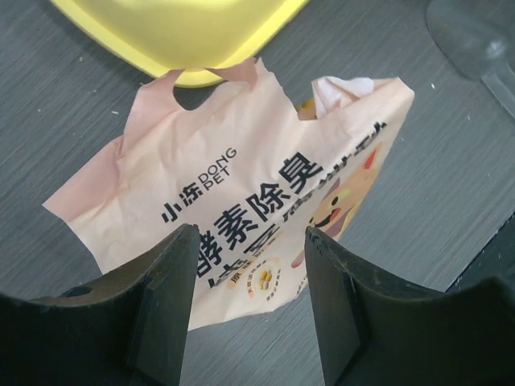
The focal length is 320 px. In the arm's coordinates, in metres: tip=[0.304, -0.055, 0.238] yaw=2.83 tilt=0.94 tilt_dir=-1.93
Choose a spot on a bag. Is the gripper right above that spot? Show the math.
Bag: at (253, 169)
Where the gripper would land: (247, 229)
Offset right in the picture ≈ 0.004 m
Offset up in the picture ≈ 0.038 m
Picture right, in the arm's axes = (cos(yaw), sin(yaw)) = (cos(2.83), sin(2.83)) = (-0.952, 0.307)
Picture up, in the arm's axes = (-sin(yaw), cos(yaw)) = (-0.307, -0.952)
Move = offset right · picture right + offset up · picture up = 0.004 · (-0.952, 0.307) + 0.038 · (-0.307, -0.952) = (-0.015, -0.035) m
Target = tip + move = (0.304, -0.055) + (-0.015, -0.035) = (0.289, -0.090) m
Length of the move = √((-0.015)² + (-0.035)²) = 0.038 m
Lined up (within 0.02 m)? 0.038 ≥ 0.02, so no
